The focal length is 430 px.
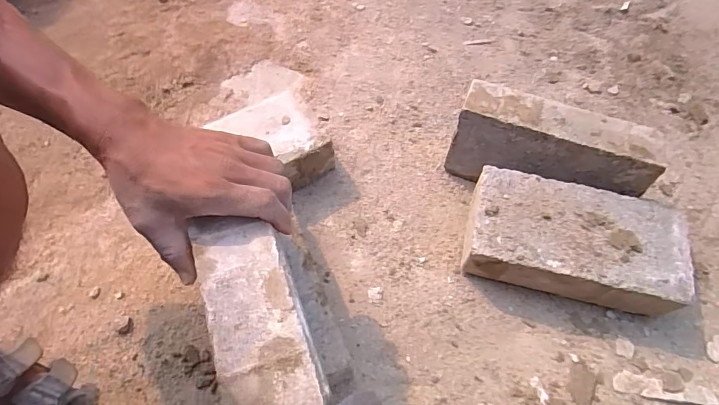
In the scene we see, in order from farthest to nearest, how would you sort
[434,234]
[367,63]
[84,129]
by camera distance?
[367,63] > [434,234] > [84,129]

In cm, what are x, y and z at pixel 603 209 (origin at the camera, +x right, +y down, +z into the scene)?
(25.5, 0.8, 45.0)

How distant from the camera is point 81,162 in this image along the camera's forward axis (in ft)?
1.851

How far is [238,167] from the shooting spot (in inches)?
12.84

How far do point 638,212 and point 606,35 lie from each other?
41.2cm

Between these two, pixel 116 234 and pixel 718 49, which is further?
pixel 718 49

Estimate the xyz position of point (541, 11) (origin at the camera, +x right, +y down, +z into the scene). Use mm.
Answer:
(318, -332, 753)

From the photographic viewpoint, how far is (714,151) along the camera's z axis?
0.580 metres

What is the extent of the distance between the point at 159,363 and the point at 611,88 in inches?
27.44

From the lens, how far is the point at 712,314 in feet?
1.497

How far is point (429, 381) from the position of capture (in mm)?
433

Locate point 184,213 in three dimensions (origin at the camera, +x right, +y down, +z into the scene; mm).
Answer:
(-125, 8, 309)

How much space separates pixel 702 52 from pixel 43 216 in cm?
99.4

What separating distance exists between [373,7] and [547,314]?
1.822ft

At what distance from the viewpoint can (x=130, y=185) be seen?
1.000 ft

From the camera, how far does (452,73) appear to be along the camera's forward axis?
2.126 ft

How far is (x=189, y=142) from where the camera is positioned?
322mm

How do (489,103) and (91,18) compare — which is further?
(91,18)

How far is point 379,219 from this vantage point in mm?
519

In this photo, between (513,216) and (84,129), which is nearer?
(84,129)

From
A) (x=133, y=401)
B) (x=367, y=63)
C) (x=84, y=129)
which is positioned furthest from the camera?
(x=367, y=63)

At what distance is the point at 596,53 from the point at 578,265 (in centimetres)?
43.4

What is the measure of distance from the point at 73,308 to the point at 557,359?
51.6 cm
